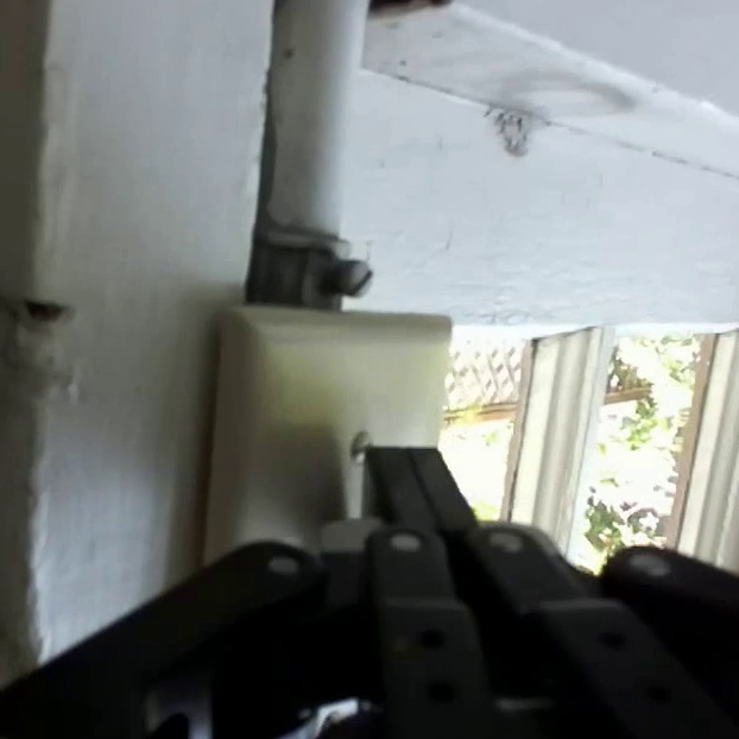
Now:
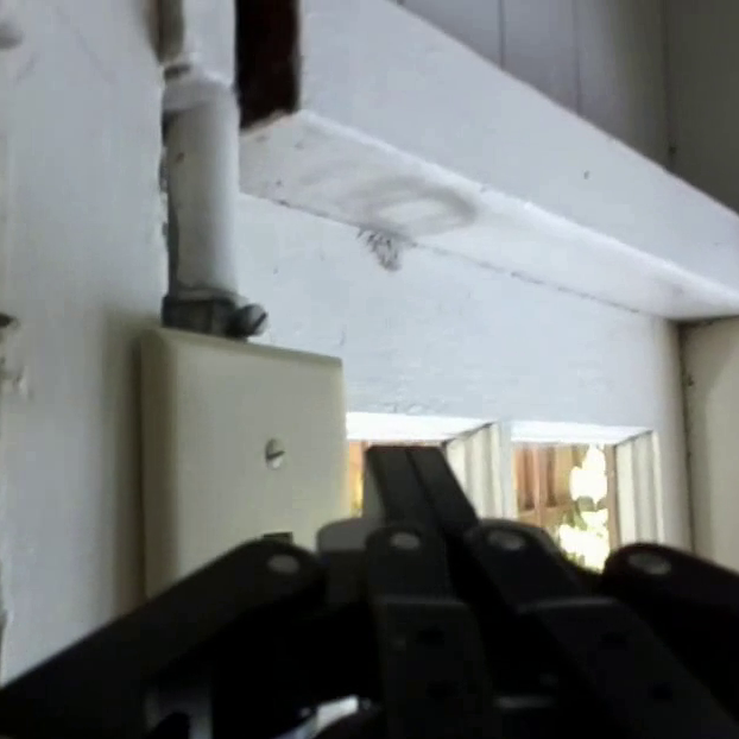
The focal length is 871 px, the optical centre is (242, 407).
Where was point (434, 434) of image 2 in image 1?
[528, 337]
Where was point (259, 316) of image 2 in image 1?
[363, 276]
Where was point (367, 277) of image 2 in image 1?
[488, 166]
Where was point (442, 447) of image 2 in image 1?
[533, 345]
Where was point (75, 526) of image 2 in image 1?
[124, 541]
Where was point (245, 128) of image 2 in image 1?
[374, 13]
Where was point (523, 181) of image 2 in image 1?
[705, 72]
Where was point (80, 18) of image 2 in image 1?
out of view
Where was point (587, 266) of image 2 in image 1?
out of view
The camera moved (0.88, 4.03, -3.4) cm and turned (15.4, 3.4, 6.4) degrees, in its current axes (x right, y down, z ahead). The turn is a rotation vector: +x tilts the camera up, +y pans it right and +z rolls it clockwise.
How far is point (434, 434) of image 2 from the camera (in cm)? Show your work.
Match in image 1: (528, 337)
Lens distortion: small
With the camera's turn undone = (528, 337) rotated by (-15.4, -3.4, -6.4) degrees = (478, 543)
Disparity in y = 543 - 434 = 109 px
Pixels from centre = 543 - 407 = 136 px
Depth = (focal length × move down - pixels from centre × move ahead) / disparity = (871 × 4.03 - 136 × (-3.4)) / 109 = (3510.13 - (-462.4)) / 109 = 3972.53 / 109 = 36.4 cm
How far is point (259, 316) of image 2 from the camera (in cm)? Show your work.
Match in image 1: (363, 276)
Lens distortion: small
With the camera's turn undone = (363, 276) rotated by (-15.4, -3.4, -6.4) degrees = (308, 502)
Disparity in y = 502 - 316 = 186 px
Pixels from centre = 502 - 407 = 95 px
Depth = (focal length × move down - pixels from centre × move ahead) / disparity = (871 × 4.03 - 95 × (-3.4)) / 186 = (3510.13 - (-323)) / 186 = 3833.13 / 186 = 20.6 cm
